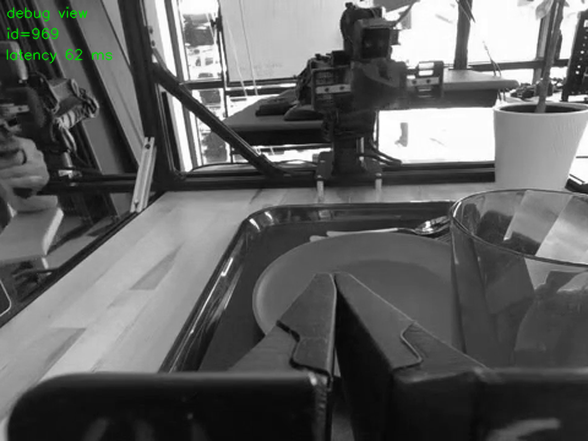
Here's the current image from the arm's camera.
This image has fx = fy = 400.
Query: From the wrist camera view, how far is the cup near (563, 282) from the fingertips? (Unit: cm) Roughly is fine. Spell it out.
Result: ten centimetres
